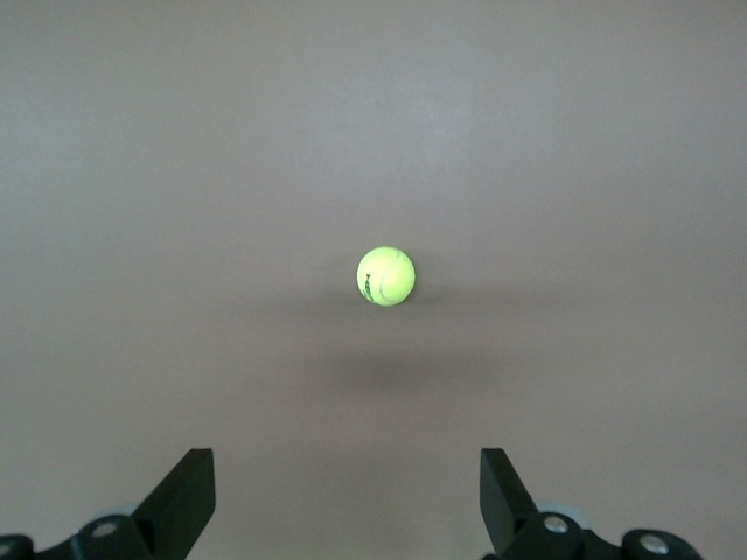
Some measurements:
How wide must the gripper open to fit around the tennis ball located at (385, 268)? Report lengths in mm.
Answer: 64
